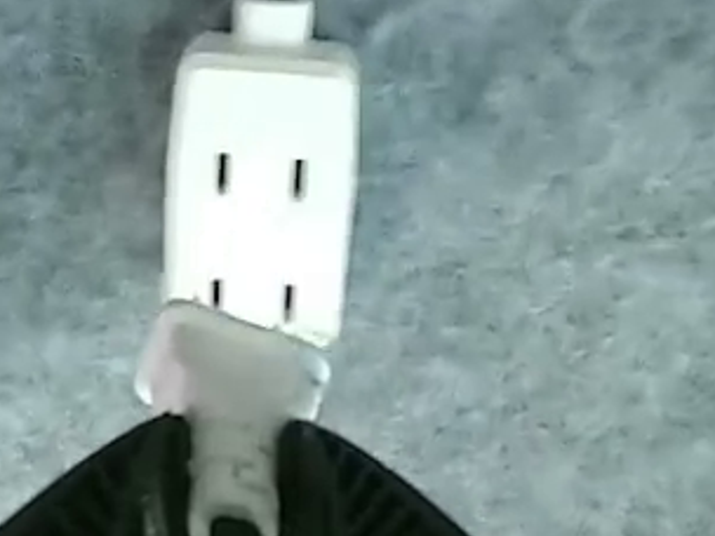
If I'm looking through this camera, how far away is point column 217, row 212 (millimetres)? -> approximately 179 mm
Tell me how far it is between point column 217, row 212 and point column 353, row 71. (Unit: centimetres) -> approximately 3.3 cm
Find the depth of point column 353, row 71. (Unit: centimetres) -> approximately 17.7 cm
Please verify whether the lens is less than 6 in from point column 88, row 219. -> no
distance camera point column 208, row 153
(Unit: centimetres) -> approximately 17.5 cm
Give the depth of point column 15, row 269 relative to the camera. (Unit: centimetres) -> approximately 20.1 cm
